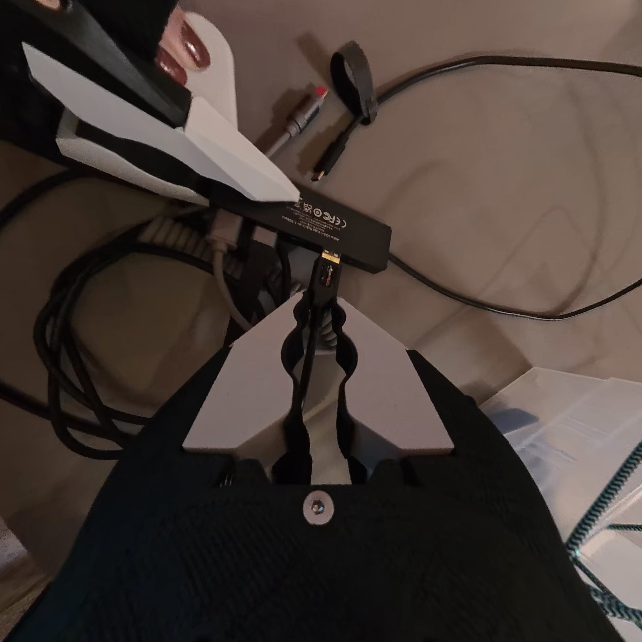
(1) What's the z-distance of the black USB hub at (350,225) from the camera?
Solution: 6.2 in
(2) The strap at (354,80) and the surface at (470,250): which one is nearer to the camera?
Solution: The strap at (354,80)
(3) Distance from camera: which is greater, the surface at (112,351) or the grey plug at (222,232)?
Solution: The surface at (112,351)
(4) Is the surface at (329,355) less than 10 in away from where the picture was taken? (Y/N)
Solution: Y
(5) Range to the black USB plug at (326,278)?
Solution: 5.8 in
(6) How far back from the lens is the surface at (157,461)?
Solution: 2.4 in
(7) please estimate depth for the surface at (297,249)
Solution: 7.0 in
